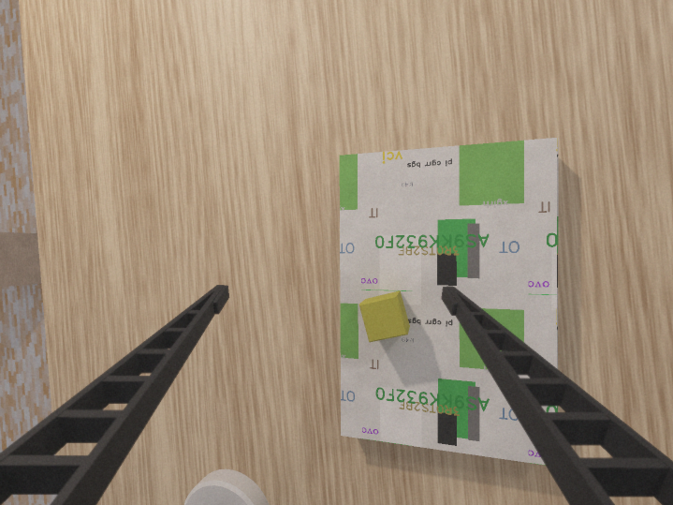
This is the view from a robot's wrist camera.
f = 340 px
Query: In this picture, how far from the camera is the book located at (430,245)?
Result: Estimated at 26.4 centimetres.
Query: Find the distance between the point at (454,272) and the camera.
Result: It's 25.9 centimetres away.
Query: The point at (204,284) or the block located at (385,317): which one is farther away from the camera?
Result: The point at (204,284) is deeper.
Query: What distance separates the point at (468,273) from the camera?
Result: Looks like 25.7 centimetres.
